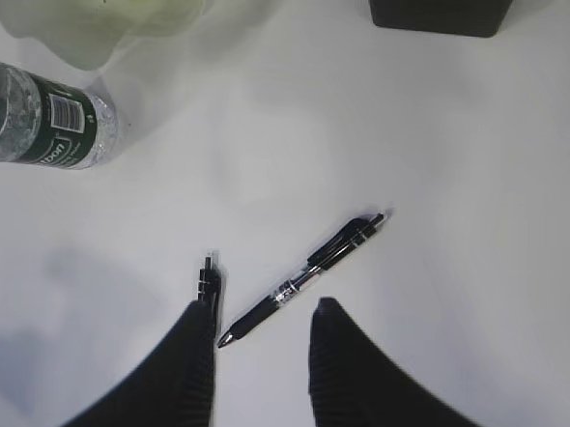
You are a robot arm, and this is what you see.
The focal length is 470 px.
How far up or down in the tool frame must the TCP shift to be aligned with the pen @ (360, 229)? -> 6.1 centimetres down
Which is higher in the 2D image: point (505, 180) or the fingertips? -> point (505, 180)
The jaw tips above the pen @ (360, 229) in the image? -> no
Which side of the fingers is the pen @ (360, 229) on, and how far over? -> 6.9 centimetres right
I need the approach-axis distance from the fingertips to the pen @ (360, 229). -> 17.0 centimetres
